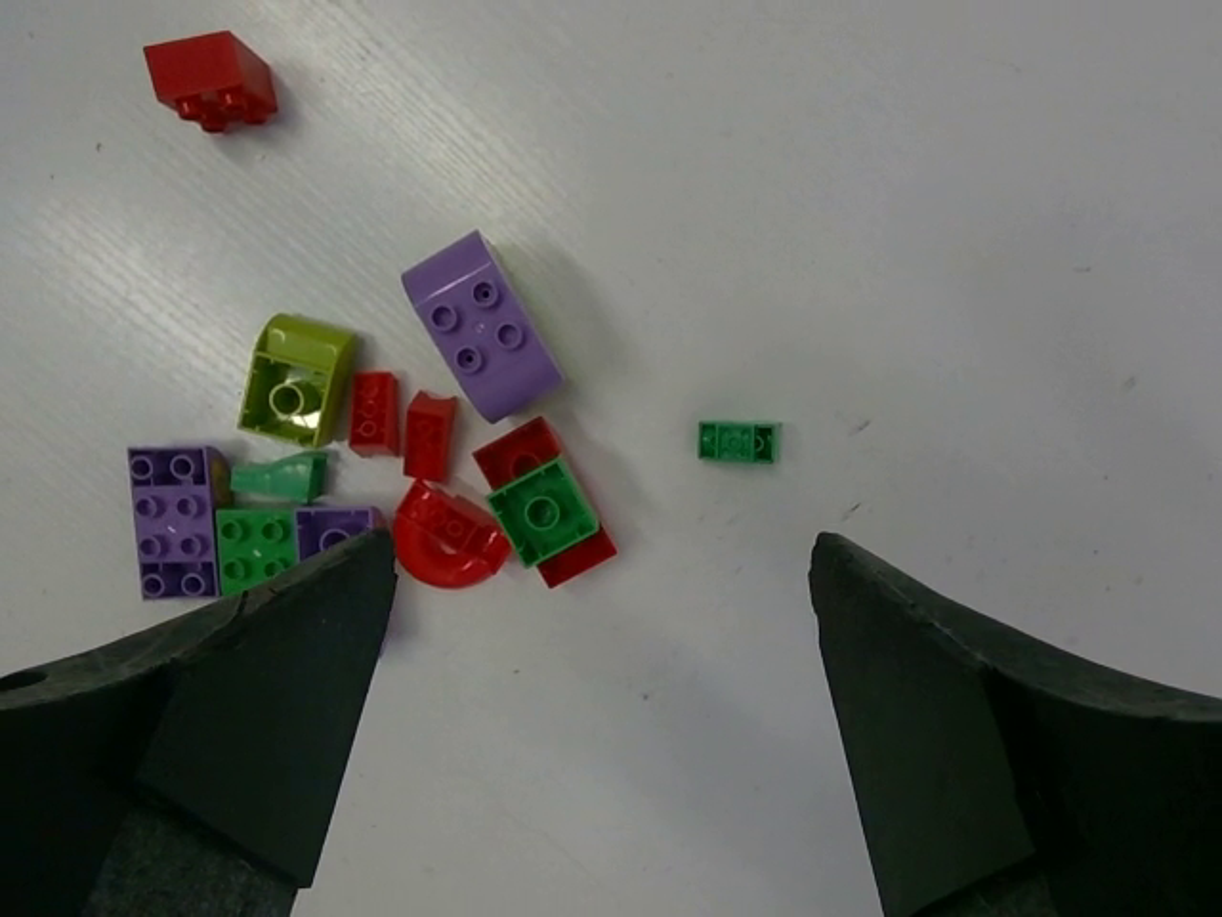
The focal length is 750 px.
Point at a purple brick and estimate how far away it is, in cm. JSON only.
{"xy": [325, 526], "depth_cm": 30.1}
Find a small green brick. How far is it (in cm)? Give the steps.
Position in the image: (545, 514)
Edges: (506, 534), (581, 491)
Size in pixels = sqrt((581 - 506)^2 + (534 - 491)^2) = 86 px
Physical size ≈ 3.4 cm
Distance = focal length * physical size / size in pixels = 750 * 3.4 / 86 = 29.7 cm
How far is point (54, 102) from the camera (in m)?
0.293
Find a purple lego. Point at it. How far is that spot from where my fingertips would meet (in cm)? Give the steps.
Where the fingertips would meet: at (599, 548), depth ≈ 14.9 cm
Purple lego: at (464, 300), depth ≈ 25.3 cm
Forward = object depth - fingertip depth = 25.3 - 14.9 = 10.4 cm
Right of the fingertips ≈ -4.9 cm
Down from the fingertips ≈ -7.0 cm
Straight-line distance = sqrt(forward^2 + right^2 + down^2) = sqrt(10.4^2 + (-4.9)^2 + (-7.0)^2) = 13.5 cm
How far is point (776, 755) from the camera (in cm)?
34.1
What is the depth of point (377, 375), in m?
0.304
